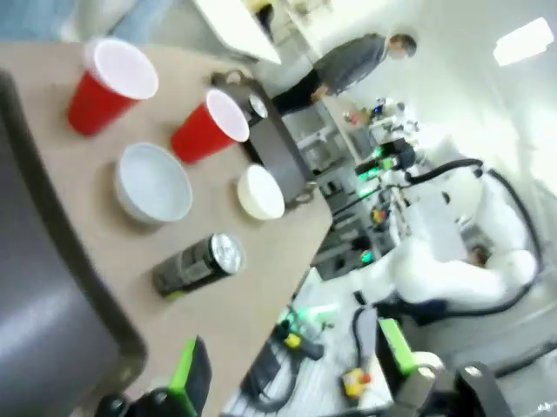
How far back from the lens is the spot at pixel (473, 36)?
2.499 meters

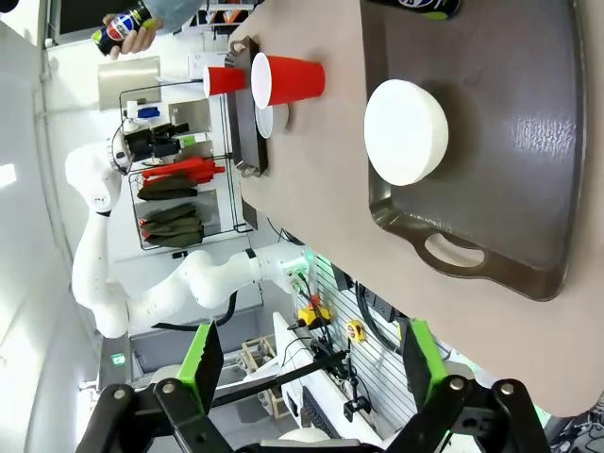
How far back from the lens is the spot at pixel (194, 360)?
0.110 meters

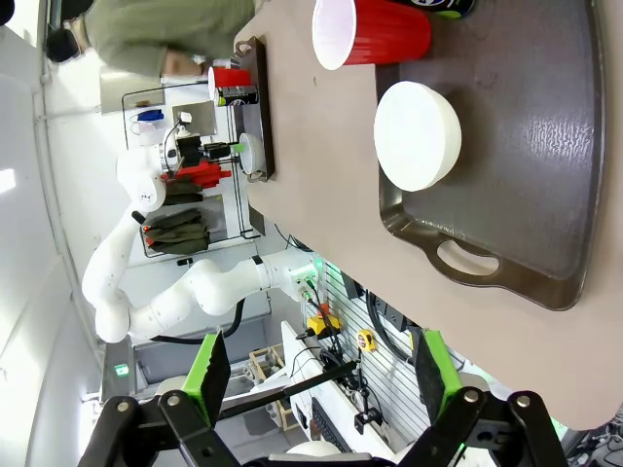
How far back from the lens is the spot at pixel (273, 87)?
0.794 meters

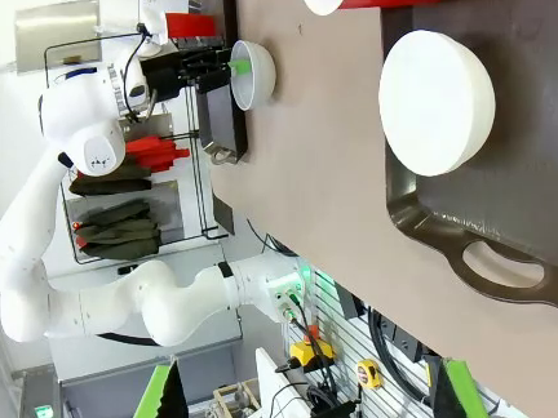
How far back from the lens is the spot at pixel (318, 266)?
0.710 meters

